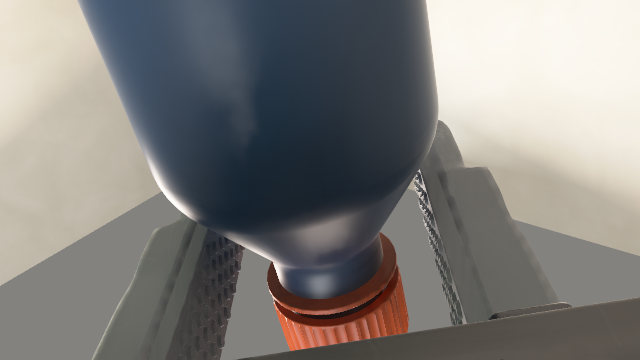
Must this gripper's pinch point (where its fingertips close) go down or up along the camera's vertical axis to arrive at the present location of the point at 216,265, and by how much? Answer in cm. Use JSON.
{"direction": "down", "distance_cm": 2.1}

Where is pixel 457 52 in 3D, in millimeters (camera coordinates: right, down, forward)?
(539, -500, 2127)

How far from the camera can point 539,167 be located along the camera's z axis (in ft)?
6.959

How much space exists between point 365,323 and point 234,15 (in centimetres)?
7.6

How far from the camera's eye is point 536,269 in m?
0.087

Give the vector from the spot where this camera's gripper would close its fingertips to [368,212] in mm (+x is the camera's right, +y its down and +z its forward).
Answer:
(7, 8, -55)

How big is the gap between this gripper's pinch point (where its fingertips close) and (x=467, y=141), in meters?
2.259

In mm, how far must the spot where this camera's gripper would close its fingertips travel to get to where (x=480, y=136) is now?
2210

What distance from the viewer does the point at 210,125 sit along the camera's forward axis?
0.082m

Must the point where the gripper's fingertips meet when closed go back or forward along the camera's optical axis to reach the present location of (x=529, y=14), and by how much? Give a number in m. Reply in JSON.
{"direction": "forward", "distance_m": 1.690}

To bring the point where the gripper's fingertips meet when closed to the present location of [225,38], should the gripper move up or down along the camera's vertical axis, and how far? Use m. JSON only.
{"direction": "up", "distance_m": 0.017}

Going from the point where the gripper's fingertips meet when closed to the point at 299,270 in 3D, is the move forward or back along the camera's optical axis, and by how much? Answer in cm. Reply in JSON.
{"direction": "back", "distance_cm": 3.7}

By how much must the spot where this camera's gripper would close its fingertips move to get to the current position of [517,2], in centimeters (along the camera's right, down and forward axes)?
(67.3, -60.4, 169.9)

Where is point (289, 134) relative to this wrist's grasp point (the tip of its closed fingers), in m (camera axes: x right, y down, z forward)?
(-0.006, -0.005, -0.071)

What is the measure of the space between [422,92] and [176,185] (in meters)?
0.045

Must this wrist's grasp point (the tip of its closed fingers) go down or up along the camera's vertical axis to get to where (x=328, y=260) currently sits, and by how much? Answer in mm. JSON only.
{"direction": "down", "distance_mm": 19}

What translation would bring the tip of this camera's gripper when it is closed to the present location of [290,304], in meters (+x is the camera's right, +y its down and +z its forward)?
(-0.008, 0.030, -0.031)

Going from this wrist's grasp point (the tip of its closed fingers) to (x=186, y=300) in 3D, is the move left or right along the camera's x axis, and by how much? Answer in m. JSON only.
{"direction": "left", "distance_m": 0.027}

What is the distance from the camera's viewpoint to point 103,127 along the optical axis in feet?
9.929

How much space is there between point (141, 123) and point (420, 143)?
48 mm
